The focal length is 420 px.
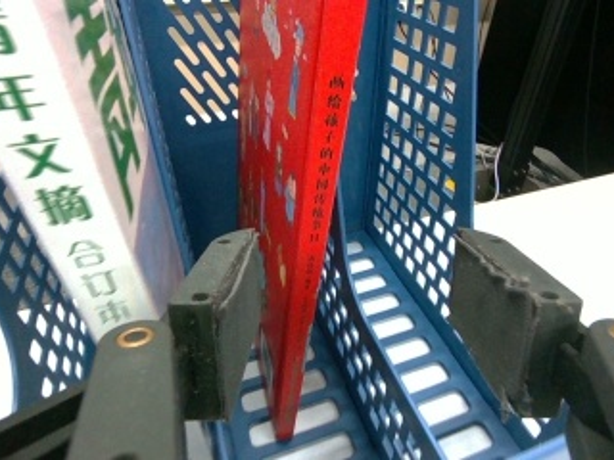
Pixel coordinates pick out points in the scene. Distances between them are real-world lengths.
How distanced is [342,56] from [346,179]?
24.9 centimetres

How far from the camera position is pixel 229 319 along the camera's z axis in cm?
7.4

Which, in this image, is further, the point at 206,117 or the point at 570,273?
the point at 570,273

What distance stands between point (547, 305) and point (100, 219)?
0.090 meters

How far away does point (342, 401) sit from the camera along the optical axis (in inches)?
10.70

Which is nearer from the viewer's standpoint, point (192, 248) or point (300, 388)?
point (300, 388)

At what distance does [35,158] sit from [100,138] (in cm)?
1.7

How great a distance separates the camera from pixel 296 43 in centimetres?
13.9

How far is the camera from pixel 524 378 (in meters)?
0.069

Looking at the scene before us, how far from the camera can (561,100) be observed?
1358 mm

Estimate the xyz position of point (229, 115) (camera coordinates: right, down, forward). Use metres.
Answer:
(-0.056, -0.083, 0.304)

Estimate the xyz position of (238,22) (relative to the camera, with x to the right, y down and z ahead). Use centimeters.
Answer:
(-4.4, -13.4, 26.9)

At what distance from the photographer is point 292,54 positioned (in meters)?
0.146

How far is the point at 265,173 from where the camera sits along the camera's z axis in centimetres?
21.1

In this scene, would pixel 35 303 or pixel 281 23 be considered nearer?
pixel 281 23

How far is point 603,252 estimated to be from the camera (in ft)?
1.280

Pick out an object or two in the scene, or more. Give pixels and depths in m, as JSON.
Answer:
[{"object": "red book", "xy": [296, 192], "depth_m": 0.154}]

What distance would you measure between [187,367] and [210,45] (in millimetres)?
251
